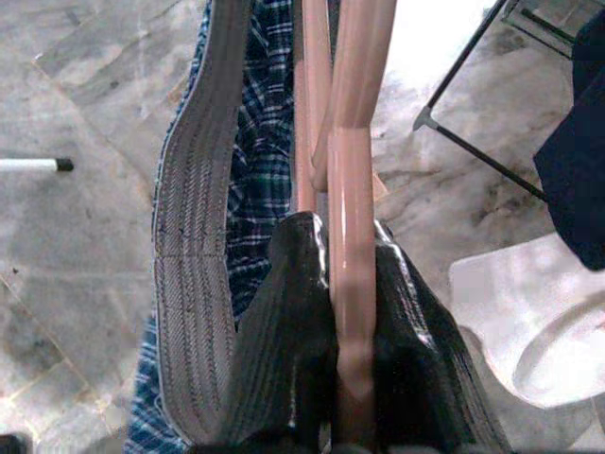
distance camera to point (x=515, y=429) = 0.725 m
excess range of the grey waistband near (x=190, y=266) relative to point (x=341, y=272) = 0.073 m
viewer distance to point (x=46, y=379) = 0.627 m
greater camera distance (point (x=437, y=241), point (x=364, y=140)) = point (x=437, y=241)
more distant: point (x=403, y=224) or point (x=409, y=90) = point (x=409, y=90)
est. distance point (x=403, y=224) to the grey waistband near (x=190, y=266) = 0.798 m
